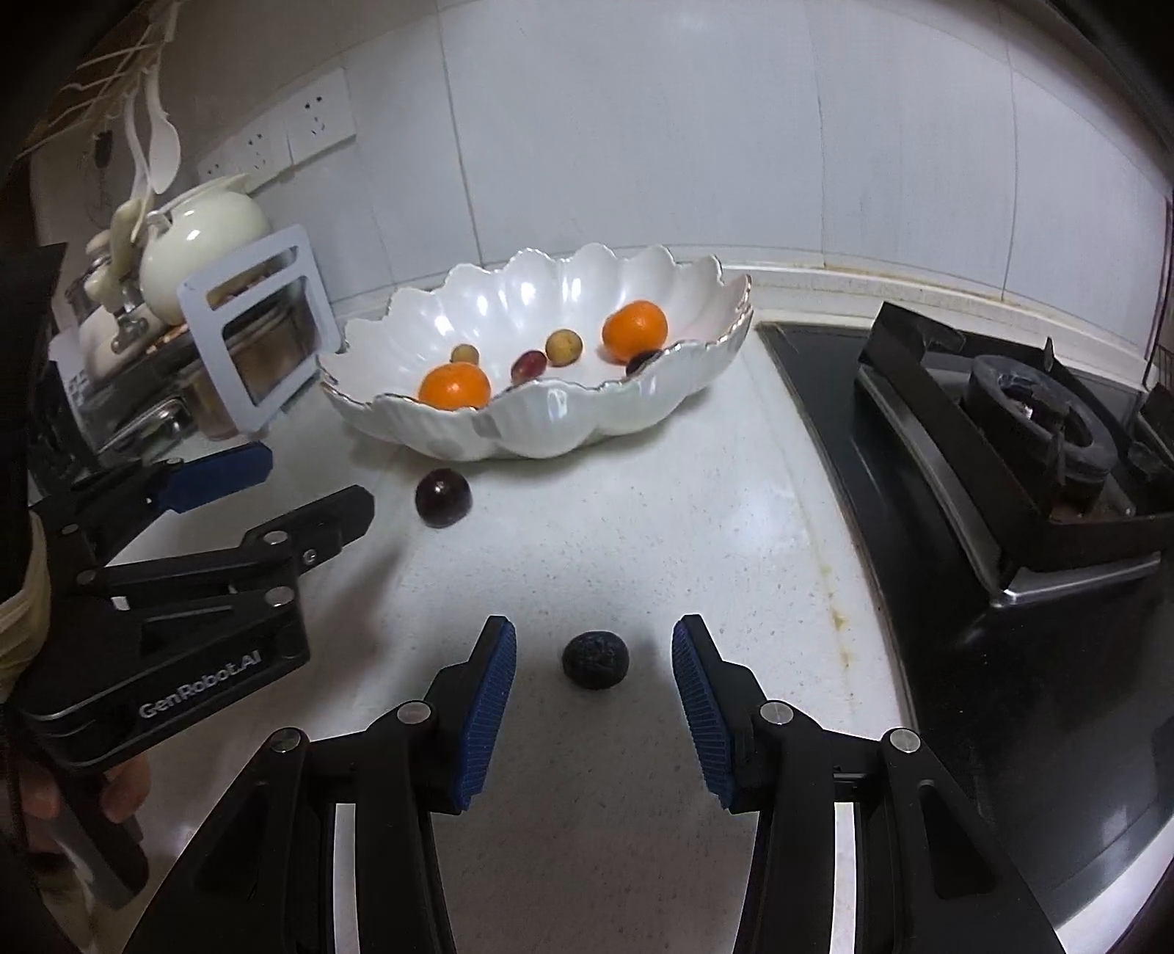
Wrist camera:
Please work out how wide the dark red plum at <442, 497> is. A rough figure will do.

3 centimetres

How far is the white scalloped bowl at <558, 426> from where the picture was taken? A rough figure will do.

19 centimetres

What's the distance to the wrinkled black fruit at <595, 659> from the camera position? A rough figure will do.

15 centimetres

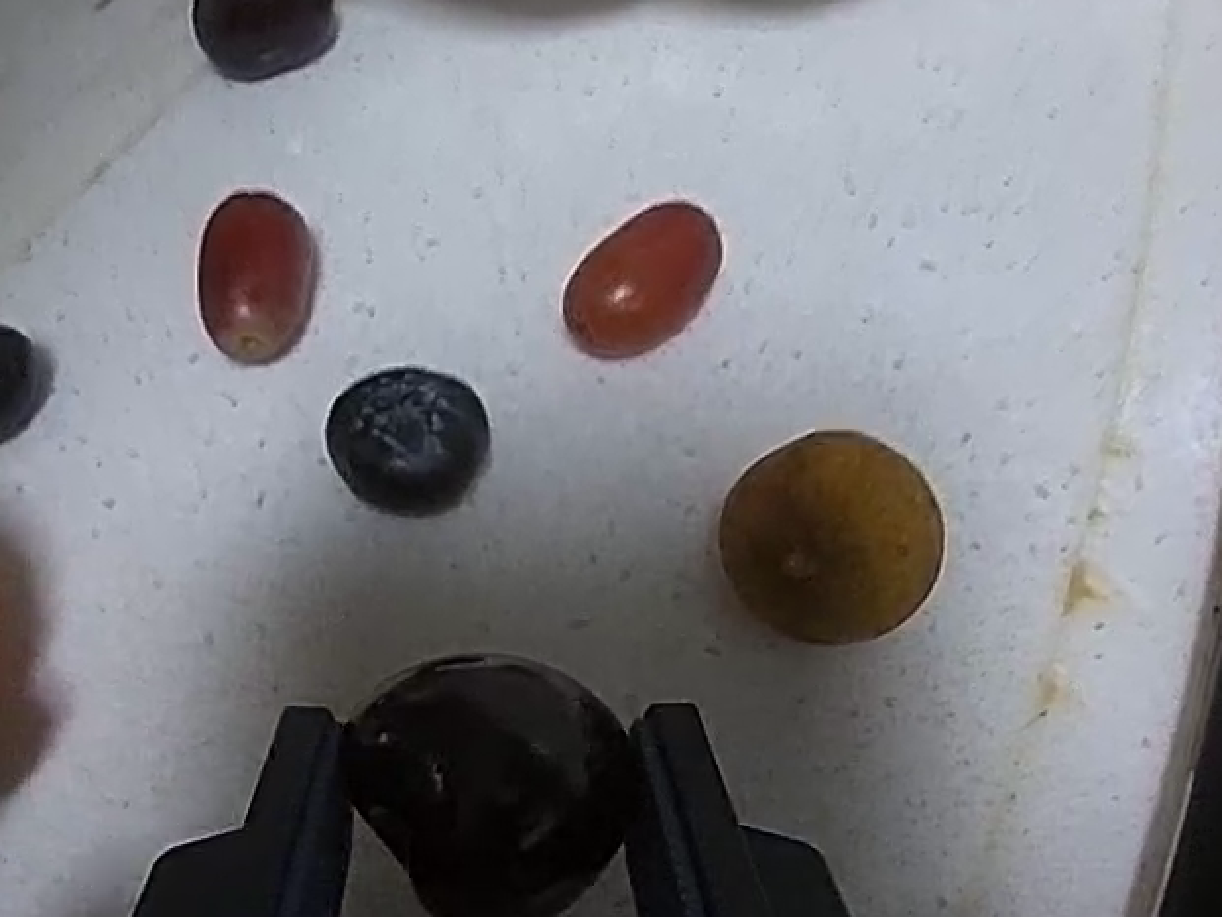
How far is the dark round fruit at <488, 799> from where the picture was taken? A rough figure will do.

11 centimetres

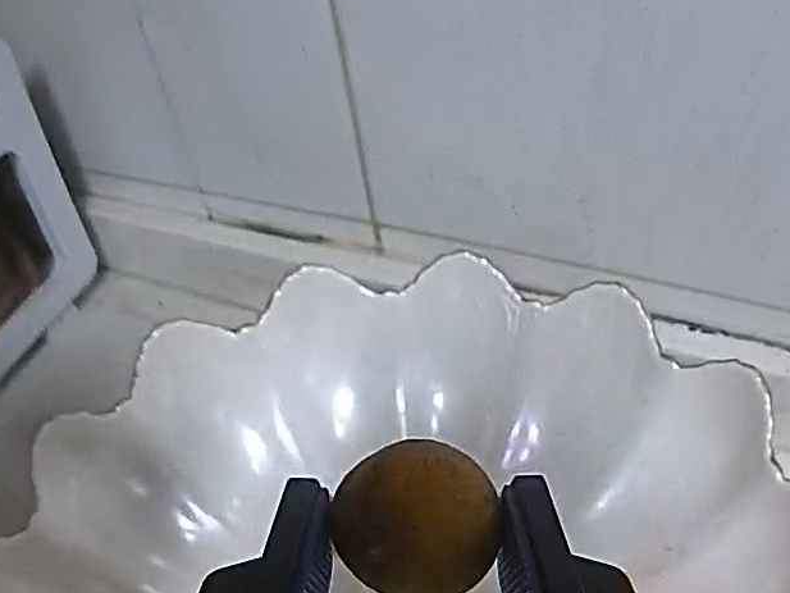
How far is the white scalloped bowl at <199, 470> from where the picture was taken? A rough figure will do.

30 centimetres

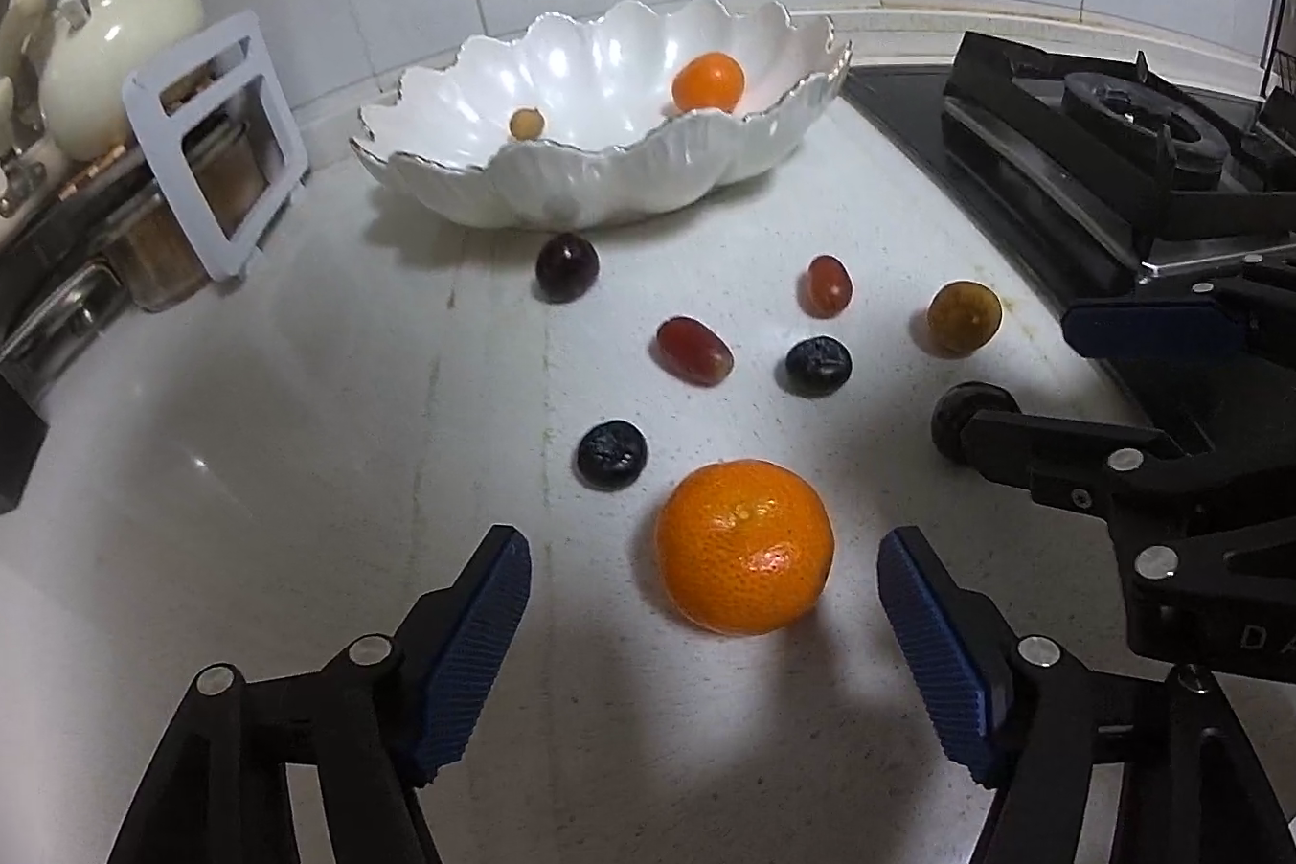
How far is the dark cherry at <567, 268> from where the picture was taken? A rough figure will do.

24 centimetres

